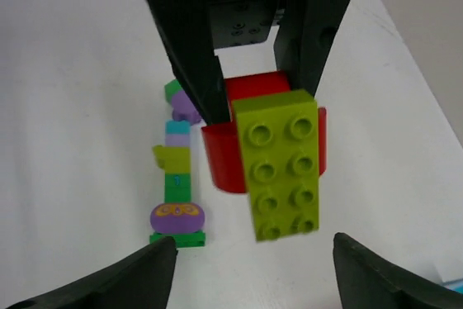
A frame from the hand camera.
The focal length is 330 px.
To get to the green brick at <191, 240>, which way along the depth axis does the yellow-green lego at <277, 123> move, closer to the camera or farther from it?
(1) closer
(2) farther
Answer:
(2) farther
If the robot picked up the yellow-green lego at <277, 123>, which horizontal direction would it need to carry it to reach the green brick at <191, 240>?
(1) right
(2) left
Answer:
(2) left
To drag the green brick at <191, 240> across to the yellow-green lego at <277, 123>, does it go up or down in the image?
(1) up
(2) down
Answer:
(1) up
